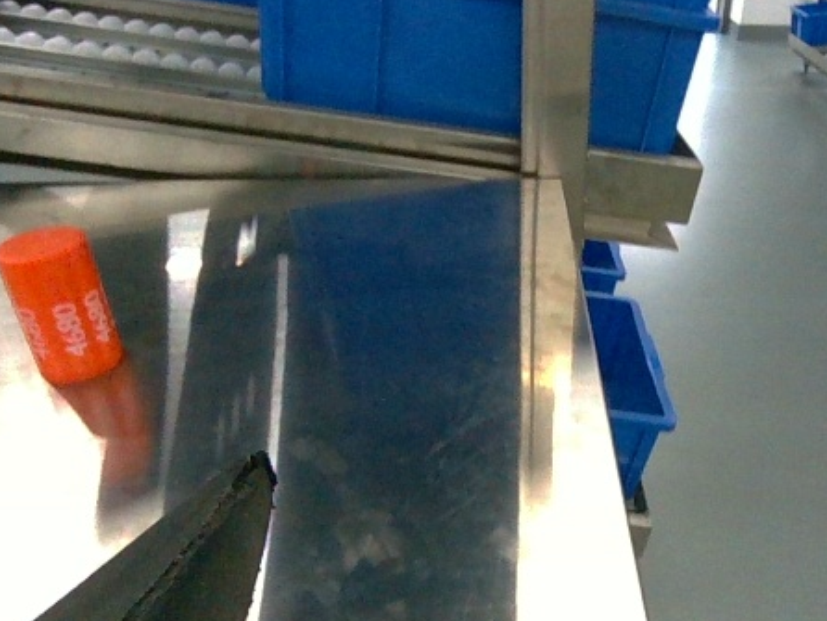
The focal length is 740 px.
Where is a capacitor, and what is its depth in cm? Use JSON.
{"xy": [62, 308], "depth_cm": 41.8}
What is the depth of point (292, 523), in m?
0.346
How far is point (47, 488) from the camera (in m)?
0.365
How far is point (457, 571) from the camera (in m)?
0.322
